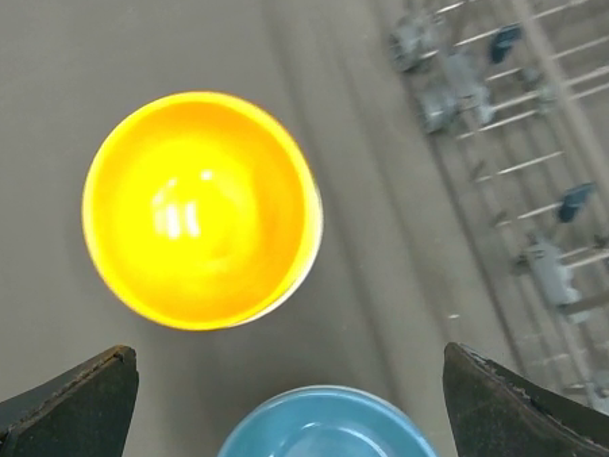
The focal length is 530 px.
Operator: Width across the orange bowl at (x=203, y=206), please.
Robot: About 4.5 in.
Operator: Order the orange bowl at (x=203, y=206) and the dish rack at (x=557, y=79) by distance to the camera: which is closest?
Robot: Going with the dish rack.
